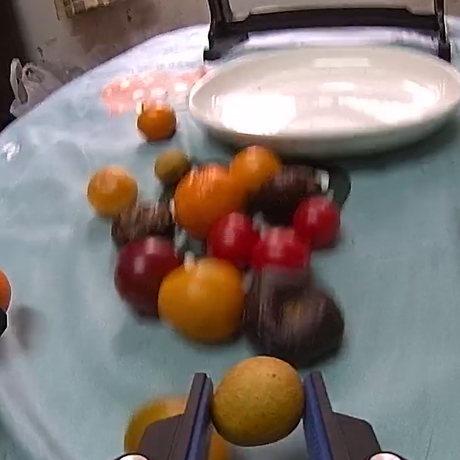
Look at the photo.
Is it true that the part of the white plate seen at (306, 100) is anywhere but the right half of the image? no
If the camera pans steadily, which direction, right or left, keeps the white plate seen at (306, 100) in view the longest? right
